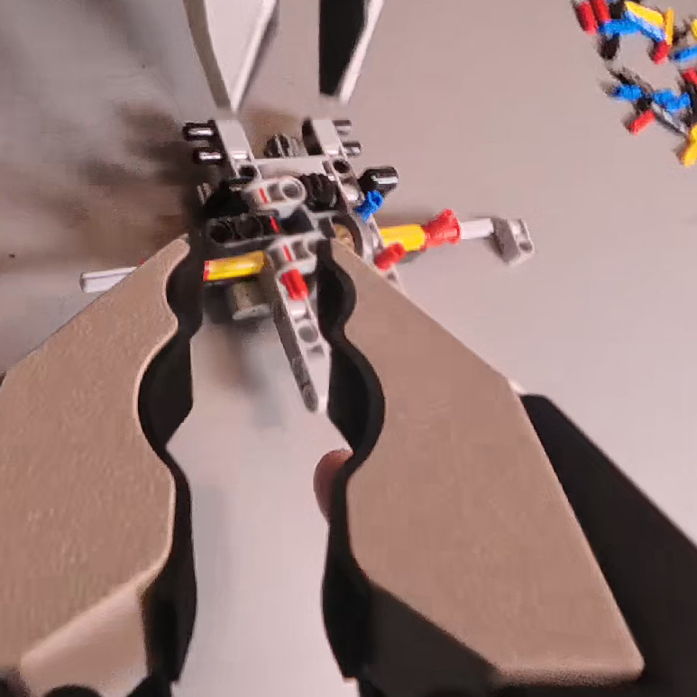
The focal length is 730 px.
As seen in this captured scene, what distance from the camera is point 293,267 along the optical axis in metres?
0.18

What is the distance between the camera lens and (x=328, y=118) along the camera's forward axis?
23.9cm

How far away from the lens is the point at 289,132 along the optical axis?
9.01 inches

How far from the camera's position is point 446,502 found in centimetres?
8.1
